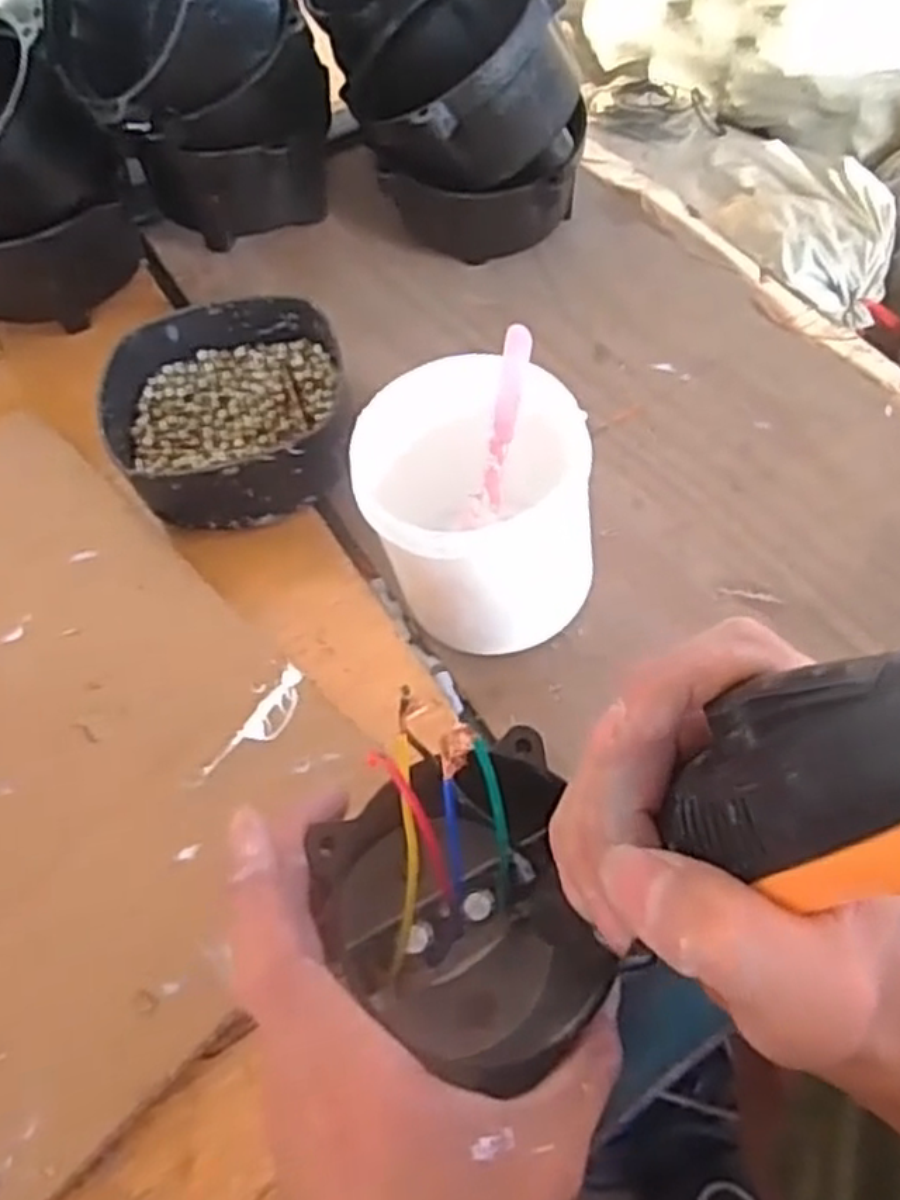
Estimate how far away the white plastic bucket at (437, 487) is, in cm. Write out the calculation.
Endpoints: (469, 353), (469, 655)
Real span ≈ 13.2 cm
Span in pixels = 655 - 353 = 302 px
Focal length ≈ 920 px
Depth = focal length * real span / span in pixels = 920 * 13.2 / 302 = 40.2 cm
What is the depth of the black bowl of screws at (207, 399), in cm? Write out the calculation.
Endpoints: (97, 412), (347, 412)
Real span ≈ 13.1 cm
Span in pixels = 347 - 97 = 250 px
Depth = focal length * real span / span in pixels = 920 * 13.1 / 250 = 48.2 cm
